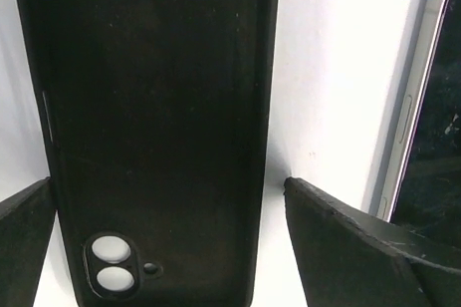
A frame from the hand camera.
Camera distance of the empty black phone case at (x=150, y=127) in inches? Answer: Approximately 5.0 in.
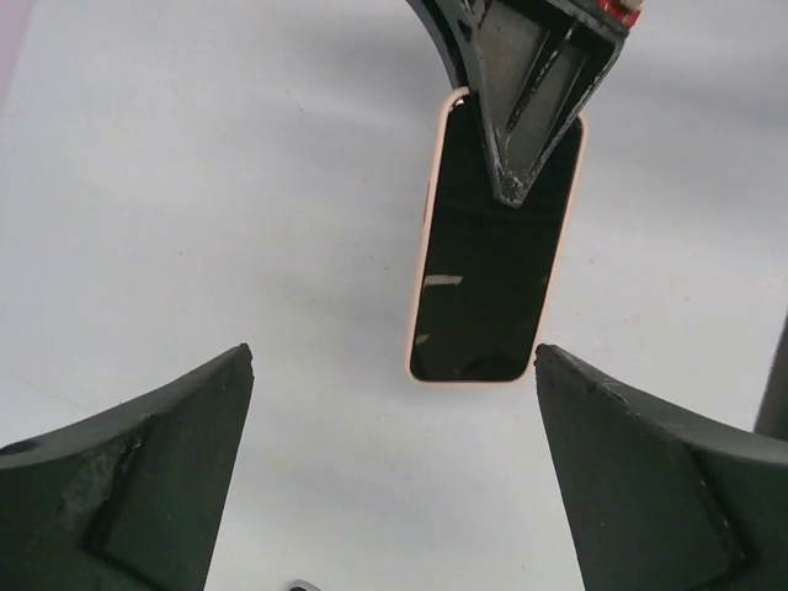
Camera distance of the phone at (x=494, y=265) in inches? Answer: Approximately 9.3 in.
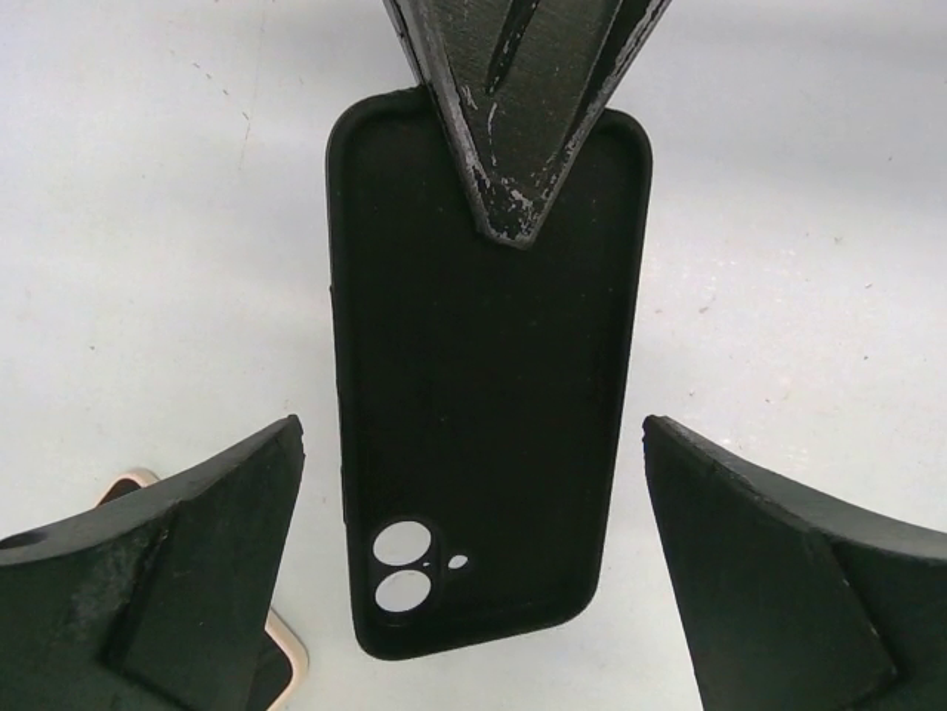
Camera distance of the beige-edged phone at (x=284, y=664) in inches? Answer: Approximately 11.6 in.
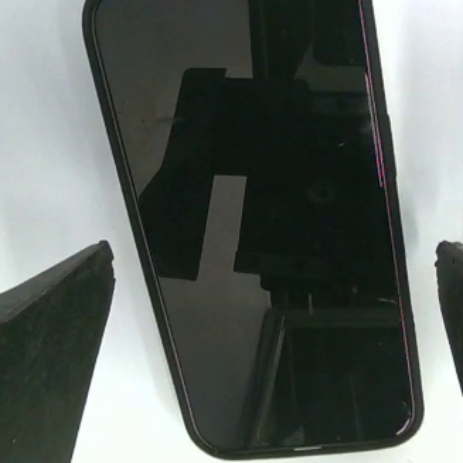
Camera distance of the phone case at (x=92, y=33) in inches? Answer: Approximately 5.7 in.
